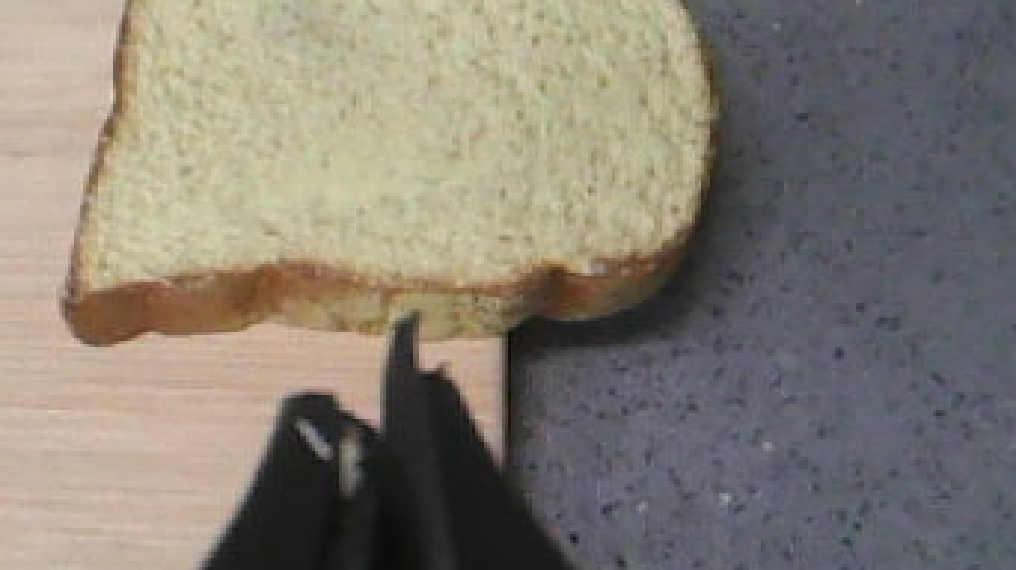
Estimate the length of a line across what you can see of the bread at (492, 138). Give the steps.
Physical span ≈ 13.9 cm
Opposite edges: (102, 138), (714, 138)
Span in the image = 714 - 102 = 612 px
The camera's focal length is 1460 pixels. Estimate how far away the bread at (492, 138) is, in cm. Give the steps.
Depth = focal length · physical span / span in the image = 1460 · 13.9 / 612 = 33.2 cm
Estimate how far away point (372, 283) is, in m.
0.308
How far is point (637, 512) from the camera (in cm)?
30.6
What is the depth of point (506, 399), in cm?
31.4
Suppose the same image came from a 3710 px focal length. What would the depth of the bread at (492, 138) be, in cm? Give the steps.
Depth = focal length · physical span / span in the image = 3710 · 13.9 / 612 = 84.3 cm
